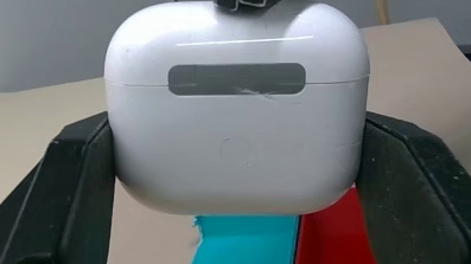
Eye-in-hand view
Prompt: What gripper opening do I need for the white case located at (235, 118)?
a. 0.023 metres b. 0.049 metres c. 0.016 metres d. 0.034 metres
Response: b.

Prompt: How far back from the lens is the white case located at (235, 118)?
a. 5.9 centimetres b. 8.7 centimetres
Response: b.

